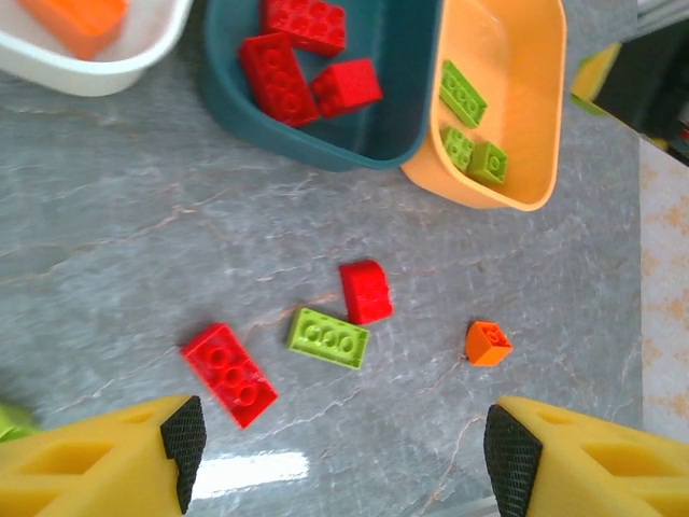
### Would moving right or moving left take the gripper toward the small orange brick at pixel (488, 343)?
right

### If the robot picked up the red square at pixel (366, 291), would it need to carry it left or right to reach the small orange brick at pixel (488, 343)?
right

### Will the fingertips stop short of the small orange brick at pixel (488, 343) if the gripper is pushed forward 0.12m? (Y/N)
Y

